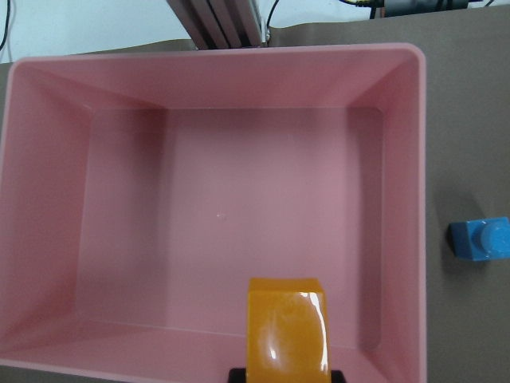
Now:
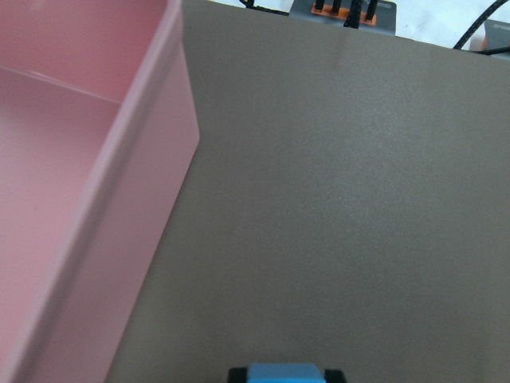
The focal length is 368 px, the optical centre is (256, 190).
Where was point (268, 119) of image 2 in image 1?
[426, 88]
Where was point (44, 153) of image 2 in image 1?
[296, 151]
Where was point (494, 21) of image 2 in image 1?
out of view
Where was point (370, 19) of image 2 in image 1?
out of view
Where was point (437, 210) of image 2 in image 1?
out of view
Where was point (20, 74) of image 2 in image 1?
[258, 109]
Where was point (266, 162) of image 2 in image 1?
[434, 116]
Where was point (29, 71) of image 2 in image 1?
[267, 105]
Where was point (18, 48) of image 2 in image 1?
[272, 94]
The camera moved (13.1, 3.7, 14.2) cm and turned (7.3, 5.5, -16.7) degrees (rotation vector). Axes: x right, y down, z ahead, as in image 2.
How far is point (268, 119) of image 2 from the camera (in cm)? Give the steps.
Match in image 1: (426, 88)
Lens distortion: small
With the camera's turn undone = (426, 88) rotated by (-7.3, -5.5, 16.7) degrees = (397, 184)
Shift in x = 397 - 268 = 129 px
Pixels from centre = 397 - 256 = 141 px
Depth = (focal length · move right - pixels from centre · move ahead) / shift = (368 · 13.1 - 141 · 14.2) / 129 = (4820.8 - 2002.2) / 129 = 2818.6 / 129 = 21.8 cm
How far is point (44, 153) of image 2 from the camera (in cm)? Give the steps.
Match in image 1: (296, 151)
Lens distortion: small
With the camera's turn undone = (296, 151) rotated by (-7.3, -5.5, 16.7) degrees = (264, 205)
Shift in x = 264 - 44 = 220 px
Pixels from centre = 264 - 256 = 8 px
Depth = (focal length · move right - pixels from centre · move ahead) / shift = (368 · 13.1 - 8 · 14.2) / 220 = (4820.8 - 113.6) / 220 = 4707.2 / 220 = 21.4 cm
